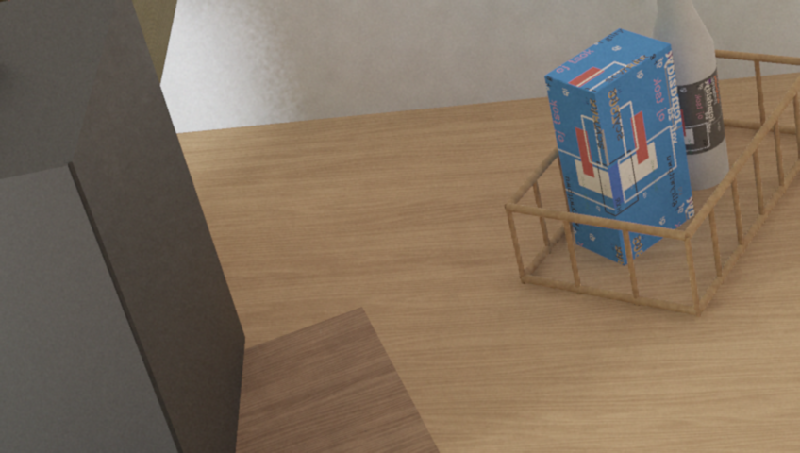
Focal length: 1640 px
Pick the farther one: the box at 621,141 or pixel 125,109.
the box at 621,141

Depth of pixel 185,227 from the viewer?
~1.35 meters

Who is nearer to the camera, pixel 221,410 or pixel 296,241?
pixel 221,410

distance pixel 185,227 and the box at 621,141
~0.38 meters

